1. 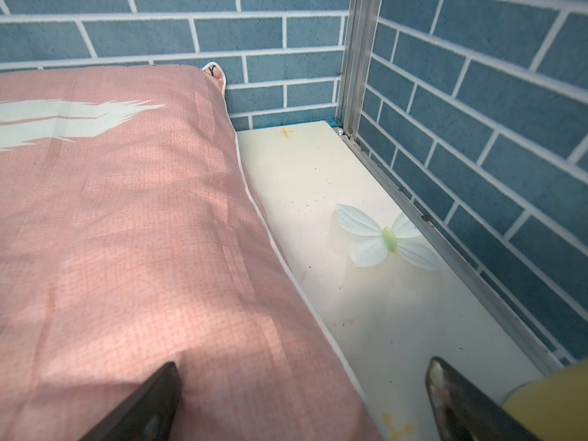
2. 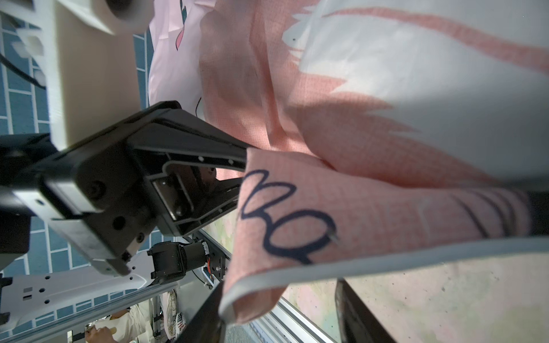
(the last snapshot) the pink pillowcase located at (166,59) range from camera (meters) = 0.371
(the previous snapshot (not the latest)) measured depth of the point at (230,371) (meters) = 0.095
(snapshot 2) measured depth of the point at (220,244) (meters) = 0.489
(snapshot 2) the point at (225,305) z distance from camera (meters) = 0.061
